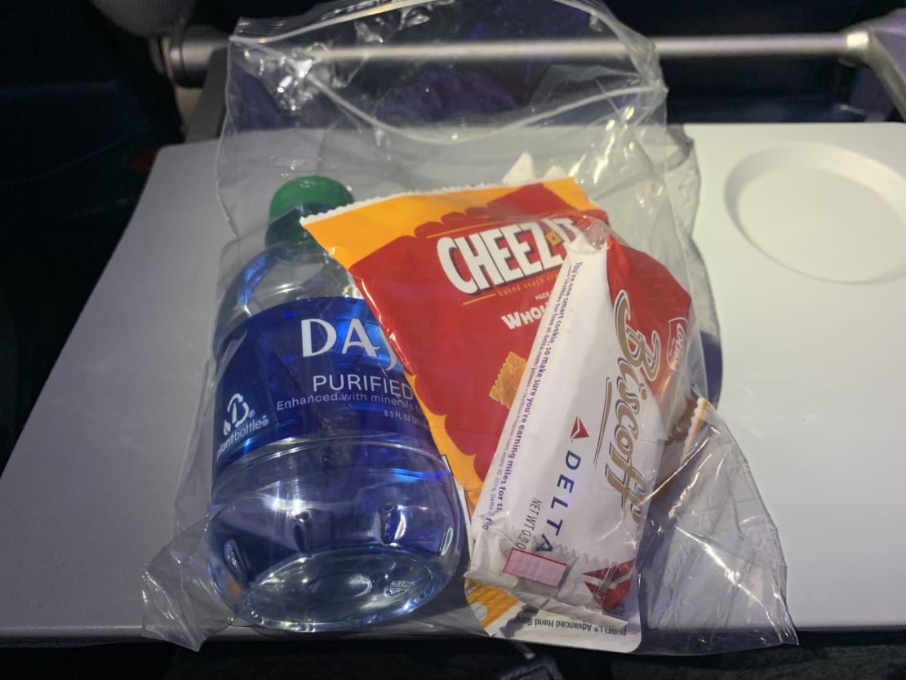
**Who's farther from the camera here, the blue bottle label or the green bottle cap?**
green bottle cap

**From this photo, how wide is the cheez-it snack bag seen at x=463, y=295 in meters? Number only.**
0.092

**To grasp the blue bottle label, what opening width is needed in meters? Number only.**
0.051

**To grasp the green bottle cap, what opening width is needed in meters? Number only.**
0.029

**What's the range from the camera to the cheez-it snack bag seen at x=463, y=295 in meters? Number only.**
0.283

